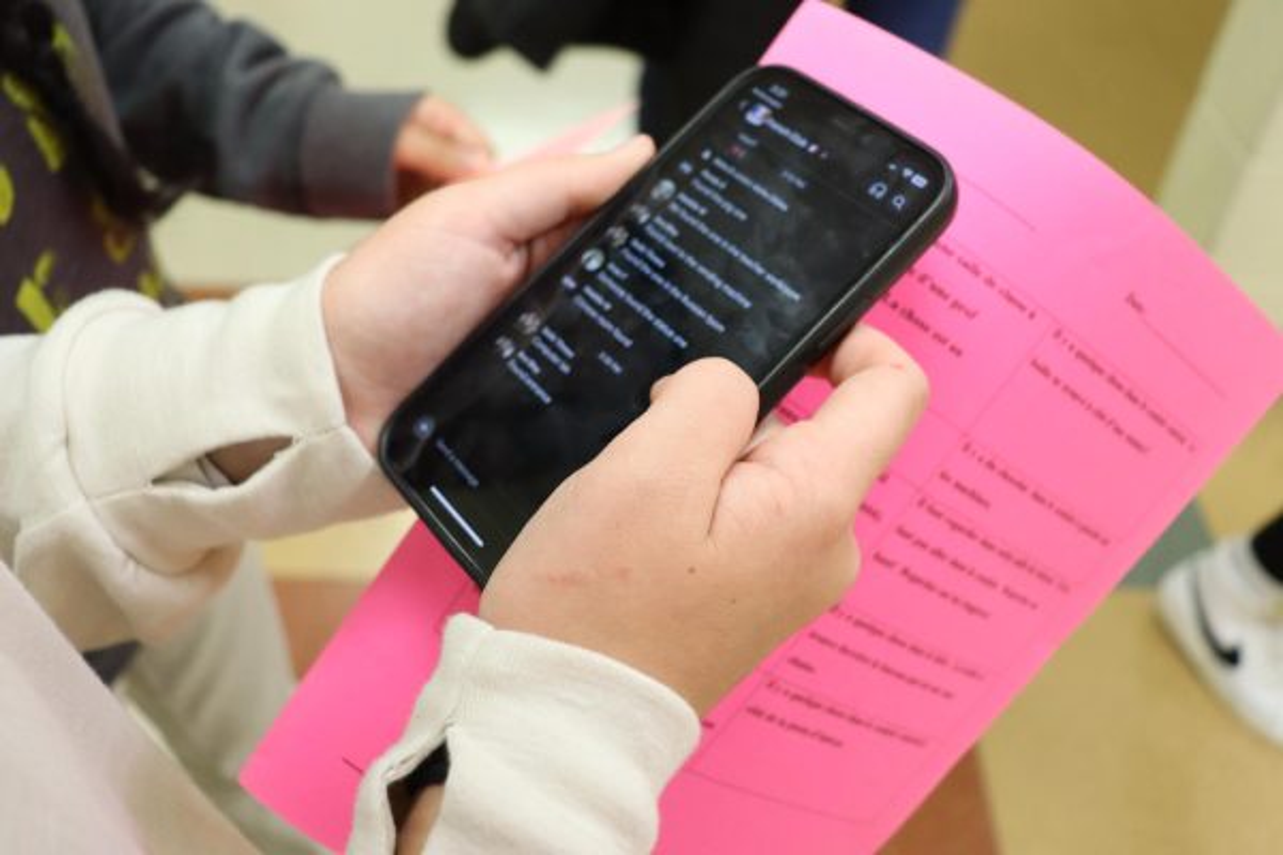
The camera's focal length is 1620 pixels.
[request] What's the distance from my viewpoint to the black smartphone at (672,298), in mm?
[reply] About 375 millimeters
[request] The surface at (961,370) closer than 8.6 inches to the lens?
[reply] No
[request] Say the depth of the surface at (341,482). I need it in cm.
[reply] About 38.4 centimeters
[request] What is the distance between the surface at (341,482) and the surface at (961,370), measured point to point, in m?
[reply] About 0.147 meters
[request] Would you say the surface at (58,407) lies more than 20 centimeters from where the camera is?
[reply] Yes
